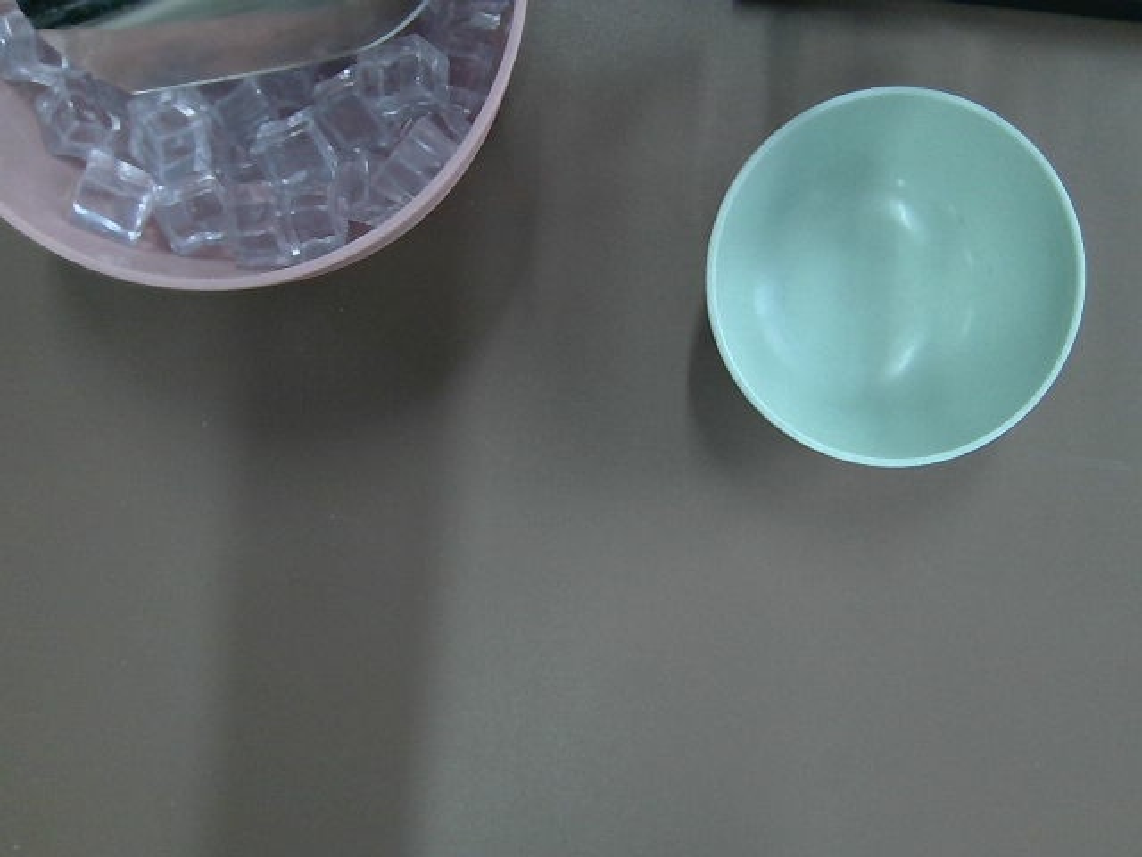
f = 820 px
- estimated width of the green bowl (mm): 137
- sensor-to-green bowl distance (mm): 344
